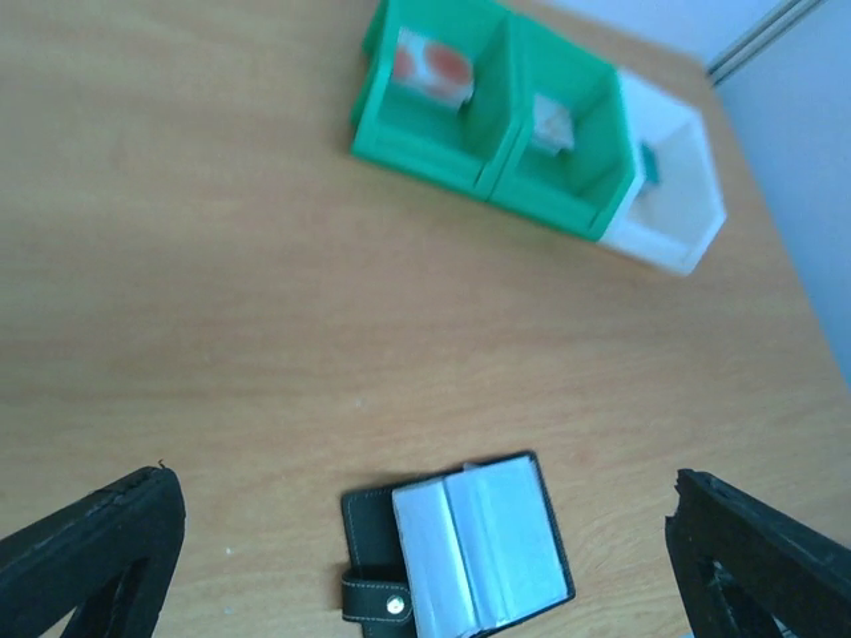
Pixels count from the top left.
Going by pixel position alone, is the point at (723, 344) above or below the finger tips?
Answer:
The point at (723, 344) appears above the finger tips in the image.
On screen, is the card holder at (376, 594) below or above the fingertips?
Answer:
In the picture, the card holder at (376, 594) is below the fingertips.
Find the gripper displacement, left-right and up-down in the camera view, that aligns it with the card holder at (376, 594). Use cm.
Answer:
2.7 centimeters to the left and 19.4 centimeters down should do it.
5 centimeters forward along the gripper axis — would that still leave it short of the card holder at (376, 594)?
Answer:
yes
